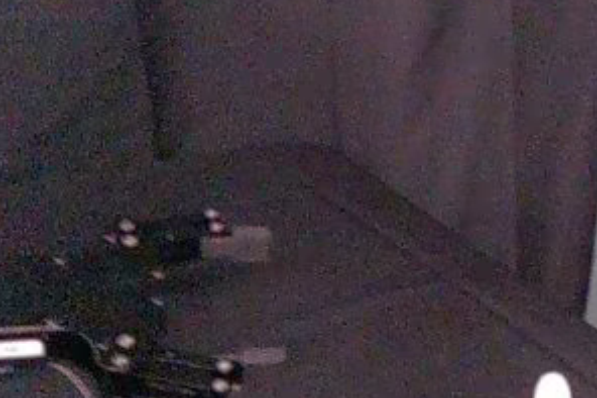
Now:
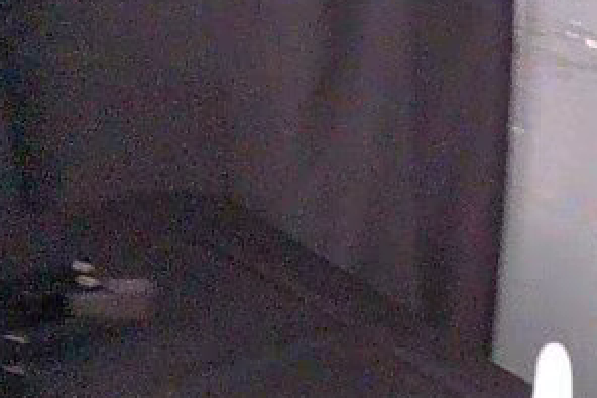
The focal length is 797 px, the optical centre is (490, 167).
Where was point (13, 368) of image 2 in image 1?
[154, 300]
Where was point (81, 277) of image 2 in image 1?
[212, 224]
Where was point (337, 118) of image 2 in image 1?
[443, 76]
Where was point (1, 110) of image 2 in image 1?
[139, 64]
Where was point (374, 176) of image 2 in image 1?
[476, 133]
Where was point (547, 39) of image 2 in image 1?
out of view
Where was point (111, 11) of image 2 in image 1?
out of view
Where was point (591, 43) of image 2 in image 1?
out of view
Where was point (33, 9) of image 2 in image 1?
out of view
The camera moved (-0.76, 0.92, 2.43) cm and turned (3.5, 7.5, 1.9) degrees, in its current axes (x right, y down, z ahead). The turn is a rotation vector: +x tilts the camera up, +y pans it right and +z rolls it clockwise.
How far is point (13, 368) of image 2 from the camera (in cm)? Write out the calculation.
Same point in image 1: (154, 300)
Lens distortion: too large to triangulate
Depth ≈ 31.8 cm
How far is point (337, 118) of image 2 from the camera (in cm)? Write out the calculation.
Same point in image 1: (443, 76)
Lens distortion: small
Corrected for the turn = (443, 76) rotated by (-3.5, -7.5, -1.9) degrees = (335, 127)
Parallax in y = 127 − 118 = 9 px, too small to triangulate
Depth ≈ 87.2 cm
